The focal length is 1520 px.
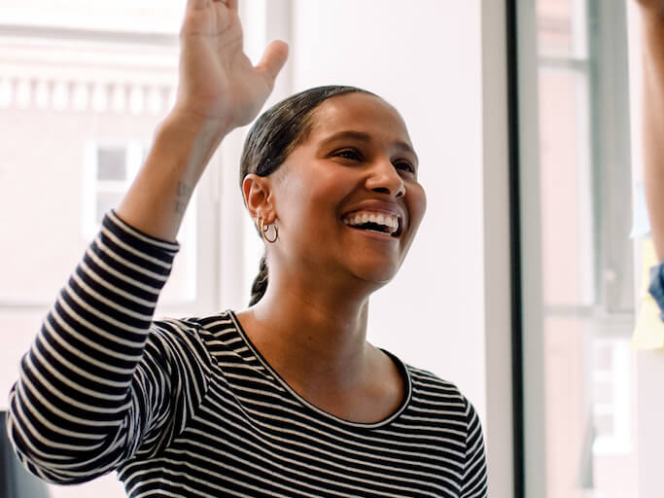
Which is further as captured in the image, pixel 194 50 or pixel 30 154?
pixel 30 154

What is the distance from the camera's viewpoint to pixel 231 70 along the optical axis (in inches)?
57.2

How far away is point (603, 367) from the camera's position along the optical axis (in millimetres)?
2737

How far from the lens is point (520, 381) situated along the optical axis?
310cm

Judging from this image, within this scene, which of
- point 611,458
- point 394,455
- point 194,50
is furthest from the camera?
point 611,458

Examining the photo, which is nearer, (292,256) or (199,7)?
(199,7)

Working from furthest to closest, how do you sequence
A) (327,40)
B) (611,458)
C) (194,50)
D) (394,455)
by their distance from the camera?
(327,40)
(611,458)
(394,455)
(194,50)

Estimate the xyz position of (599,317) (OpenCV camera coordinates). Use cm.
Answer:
(49, 12, 277)

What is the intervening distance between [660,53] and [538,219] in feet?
6.65

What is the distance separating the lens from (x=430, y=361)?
3.43m

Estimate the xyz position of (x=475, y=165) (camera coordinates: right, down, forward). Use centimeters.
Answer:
(30, -17, 313)

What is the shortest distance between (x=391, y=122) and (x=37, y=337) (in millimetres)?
656

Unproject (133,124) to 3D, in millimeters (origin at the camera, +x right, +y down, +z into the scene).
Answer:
(-616, -387, 4734)

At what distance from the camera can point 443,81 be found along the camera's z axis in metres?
3.29

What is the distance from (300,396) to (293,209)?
25 cm

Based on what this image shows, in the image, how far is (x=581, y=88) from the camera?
282 centimetres

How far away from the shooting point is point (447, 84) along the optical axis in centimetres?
327

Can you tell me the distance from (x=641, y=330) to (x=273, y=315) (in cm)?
83

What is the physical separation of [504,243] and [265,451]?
5.10 feet

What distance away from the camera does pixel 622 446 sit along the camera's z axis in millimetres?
2622

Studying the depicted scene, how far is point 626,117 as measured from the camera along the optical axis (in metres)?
2.64

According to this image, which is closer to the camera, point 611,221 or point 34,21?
point 611,221

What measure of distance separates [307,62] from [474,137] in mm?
1284
